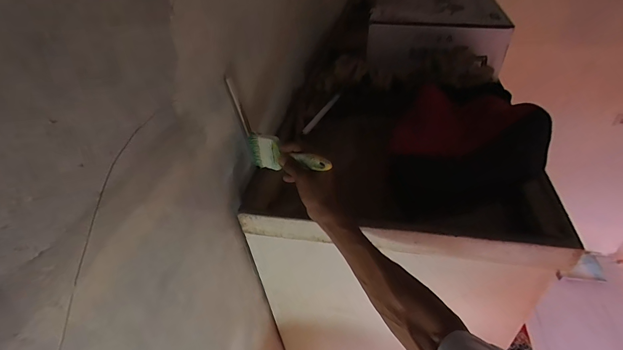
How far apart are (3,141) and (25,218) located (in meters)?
0.06

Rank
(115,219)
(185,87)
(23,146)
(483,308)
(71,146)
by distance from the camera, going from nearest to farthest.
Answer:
1. (23,146)
2. (71,146)
3. (115,219)
4. (185,87)
5. (483,308)

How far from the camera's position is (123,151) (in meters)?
0.36

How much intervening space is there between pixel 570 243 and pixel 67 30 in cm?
70.2

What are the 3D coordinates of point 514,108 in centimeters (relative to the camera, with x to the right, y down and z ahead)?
(39.0, -12.7, 62.3)

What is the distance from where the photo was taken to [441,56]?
2.706 ft

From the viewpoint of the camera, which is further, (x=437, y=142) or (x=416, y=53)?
(x=416, y=53)

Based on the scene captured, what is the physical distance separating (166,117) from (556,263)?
622mm

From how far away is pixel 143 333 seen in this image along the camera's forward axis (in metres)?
0.41

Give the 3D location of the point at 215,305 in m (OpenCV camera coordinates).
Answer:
(-0.171, 0.233, 0.578)

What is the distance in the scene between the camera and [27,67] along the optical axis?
260 mm

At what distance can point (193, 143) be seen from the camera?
489mm

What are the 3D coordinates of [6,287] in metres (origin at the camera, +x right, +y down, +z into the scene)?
(-0.239, 0.088, 0.255)

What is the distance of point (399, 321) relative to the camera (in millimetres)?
418

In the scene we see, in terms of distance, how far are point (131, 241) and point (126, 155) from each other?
9.8 cm

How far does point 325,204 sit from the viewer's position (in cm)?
51.0

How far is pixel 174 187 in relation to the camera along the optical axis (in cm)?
44.8

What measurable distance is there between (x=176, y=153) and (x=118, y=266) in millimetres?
162

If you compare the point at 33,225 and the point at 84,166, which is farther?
the point at 84,166

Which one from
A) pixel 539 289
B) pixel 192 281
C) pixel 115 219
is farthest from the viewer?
pixel 539 289

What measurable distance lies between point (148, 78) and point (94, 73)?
0.247ft

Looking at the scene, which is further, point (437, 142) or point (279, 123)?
point (279, 123)

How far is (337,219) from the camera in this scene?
19.50 inches
